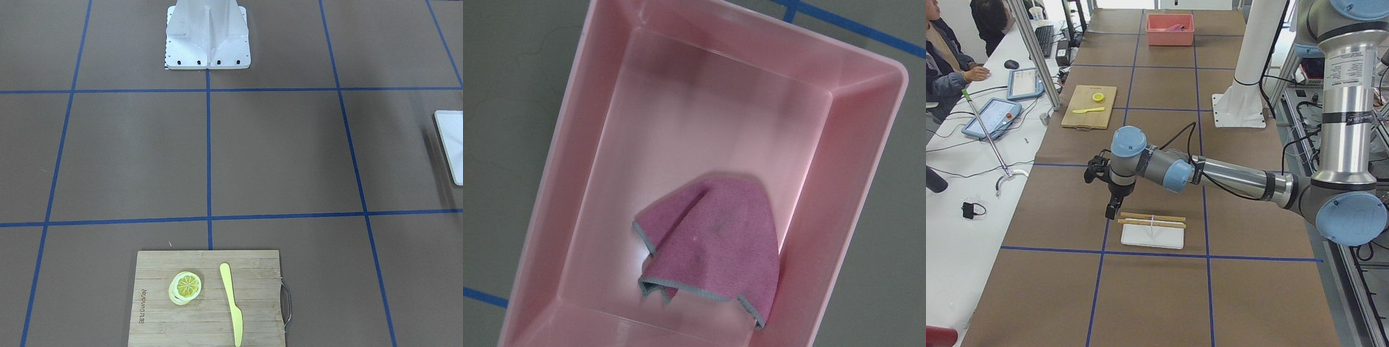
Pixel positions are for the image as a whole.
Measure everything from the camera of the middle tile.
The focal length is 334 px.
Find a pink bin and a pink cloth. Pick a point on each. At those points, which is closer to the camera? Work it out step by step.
Pink bin: pixel (853, 188), depth ≈ 27.6 cm
Pink cloth: pixel (716, 238), depth ≈ 33.2 cm
Comparison: 27.6 < 33.2
Closer to the camera: pink bin
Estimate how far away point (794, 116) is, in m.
0.354
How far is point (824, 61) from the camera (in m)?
0.286
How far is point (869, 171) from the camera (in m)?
0.262
